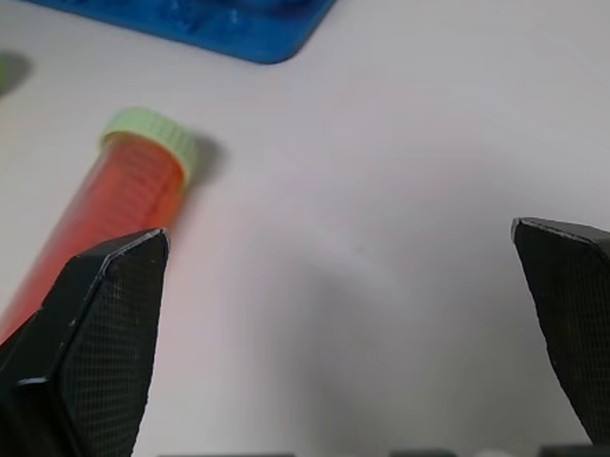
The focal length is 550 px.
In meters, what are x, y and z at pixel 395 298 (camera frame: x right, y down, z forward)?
(0.029, 0.022, 0.173)

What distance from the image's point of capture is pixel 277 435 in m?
0.151

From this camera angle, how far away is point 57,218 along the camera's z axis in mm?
202

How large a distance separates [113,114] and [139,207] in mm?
76

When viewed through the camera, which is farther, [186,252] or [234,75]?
[234,75]

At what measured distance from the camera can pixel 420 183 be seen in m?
0.199

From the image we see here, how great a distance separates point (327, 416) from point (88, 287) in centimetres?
9.9

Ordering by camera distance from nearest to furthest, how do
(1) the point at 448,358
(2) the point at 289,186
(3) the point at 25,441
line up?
(3) the point at 25,441, (1) the point at 448,358, (2) the point at 289,186

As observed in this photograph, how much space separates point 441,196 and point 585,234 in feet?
0.363

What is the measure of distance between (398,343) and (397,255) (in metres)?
0.031

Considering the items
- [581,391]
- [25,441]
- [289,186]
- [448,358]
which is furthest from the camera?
[289,186]

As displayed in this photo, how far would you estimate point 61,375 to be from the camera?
0.061 metres

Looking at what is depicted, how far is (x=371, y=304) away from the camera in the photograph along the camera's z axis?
17.2cm

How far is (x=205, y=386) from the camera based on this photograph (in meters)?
0.160

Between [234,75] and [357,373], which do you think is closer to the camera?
[357,373]

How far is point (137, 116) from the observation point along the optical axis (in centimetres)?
18.6

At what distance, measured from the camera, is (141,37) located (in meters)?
0.266

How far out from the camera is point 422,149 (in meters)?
0.208

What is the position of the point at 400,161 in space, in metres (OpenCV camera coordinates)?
(0.036, -0.025, 0.206)

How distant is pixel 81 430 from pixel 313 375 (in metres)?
0.103

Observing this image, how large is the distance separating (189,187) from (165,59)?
83mm

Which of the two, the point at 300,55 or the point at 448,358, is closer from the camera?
the point at 448,358

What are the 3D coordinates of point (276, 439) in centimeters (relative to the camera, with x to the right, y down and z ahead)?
(-0.8, 5.9, 15.0)
